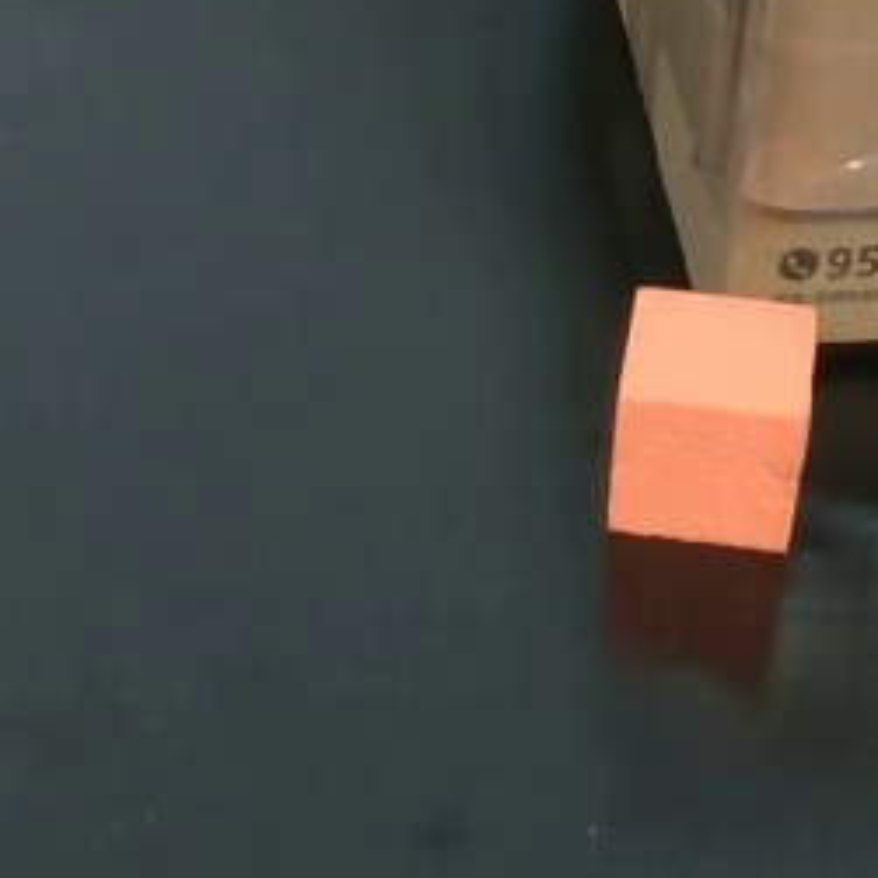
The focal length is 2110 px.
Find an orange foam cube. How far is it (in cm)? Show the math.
Position in the image: (718, 376)
Endpoints: (681, 654), (729, 297)
Span in pixels = √((729 - 681)² + (654 - 297)²) = 360 px
Actual span ≈ 7.5 cm
Depth = focal length · actual span / span in pixels = 2110 · 7.5 / 360 = 44.0 cm
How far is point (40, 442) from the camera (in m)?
0.455
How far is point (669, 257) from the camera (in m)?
0.504
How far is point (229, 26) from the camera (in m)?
0.587
